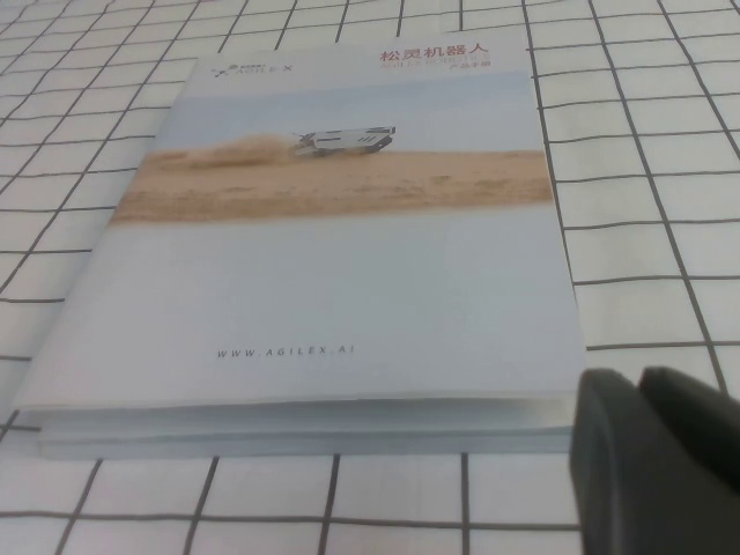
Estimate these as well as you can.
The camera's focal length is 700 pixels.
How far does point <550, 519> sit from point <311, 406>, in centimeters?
9.3 centimeters
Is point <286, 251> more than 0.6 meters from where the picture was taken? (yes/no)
no
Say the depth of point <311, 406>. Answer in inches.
10.4 inches
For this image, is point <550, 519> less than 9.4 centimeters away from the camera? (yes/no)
no
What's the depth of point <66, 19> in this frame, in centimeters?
67.0 centimeters
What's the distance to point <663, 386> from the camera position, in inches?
4.1 inches
